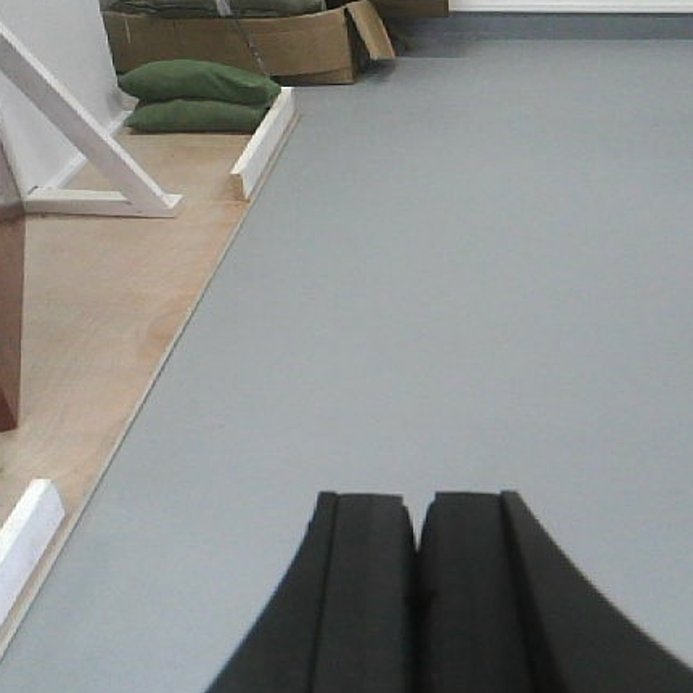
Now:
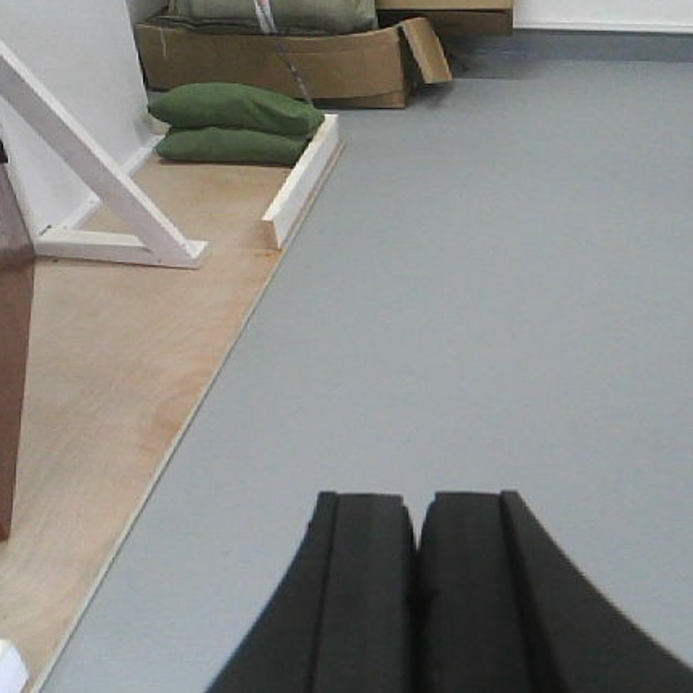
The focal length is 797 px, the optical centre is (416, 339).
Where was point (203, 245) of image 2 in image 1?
[178, 197]
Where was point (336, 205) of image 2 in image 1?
[296, 163]
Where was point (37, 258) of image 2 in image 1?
[27, 214]
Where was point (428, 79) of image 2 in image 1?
[374, 56]
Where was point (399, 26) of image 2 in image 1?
[345, 8]
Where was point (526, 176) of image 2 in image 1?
[465, 135]
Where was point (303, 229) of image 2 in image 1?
[266, 185]
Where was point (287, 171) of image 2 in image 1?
[248, 136]
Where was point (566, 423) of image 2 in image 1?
[504, 321]
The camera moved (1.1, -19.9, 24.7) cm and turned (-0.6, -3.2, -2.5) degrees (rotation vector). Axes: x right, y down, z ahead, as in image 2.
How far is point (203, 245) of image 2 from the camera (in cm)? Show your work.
Match in image 1: (178, 197)
Lens distortion: small
Without the rotation = (178, 197) rotated by (0.6, 3.2, 2.5) degrees = (232, 181)
Disparity in y = 181 - 245 = -64 px
Pixels from centre = 181 - 339 = -158 px
Depth = (focal length * move down - pixels from centre * move ahead) / disparity = (797 * (-19.9) - (-158) * 24.7) / (-64) = (-15860.3 - (-3902.6)) / (-64) = -11957.7 / (-64) = 186.8 cm
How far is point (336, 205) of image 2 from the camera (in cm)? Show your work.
Match in image 1: (296, 163)
Lens distortion: small
Without the rotation = (296, 163) rotated by (0.6, 3.2, 2.5) degrees = (349, 151)
Disparity in y = 151 - 205 = -54 px
Pixels from centre = 151 - 339 = -188 px
Depth = (focal length * move down - pixels from centre * move ahead) / disparity = (797 * (-19.9) - (-188) * 24.7) / (-54) = (-15860.3 - (-4643.6)) / (-54) = -11216.7 / (-54) = 207.7 cm
